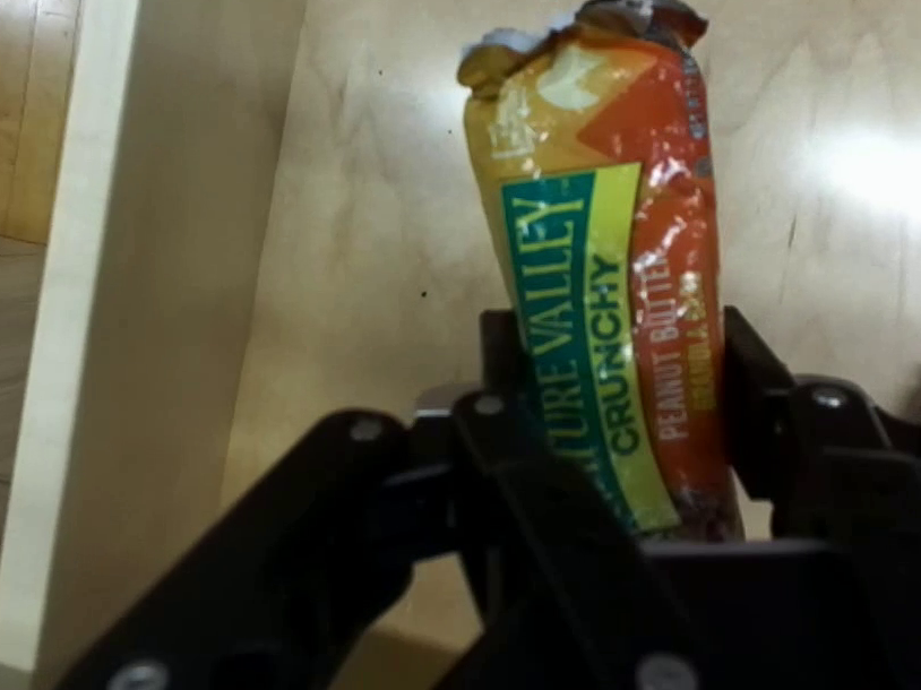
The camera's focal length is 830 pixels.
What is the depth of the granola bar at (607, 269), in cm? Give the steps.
Physical size ≈ 3.8 cm
Edge pixels: (504, 277), (718, 262)
Size in the image = √((718 − 504)² + (277 − 262)²) = 215 px
Distance from the camera = focal length × physical size ÷ size in the image = 830 × 3.8 ÷ 215 = 14.7 cm
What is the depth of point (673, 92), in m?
0.141
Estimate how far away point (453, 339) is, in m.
0.262
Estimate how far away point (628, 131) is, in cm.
14.0
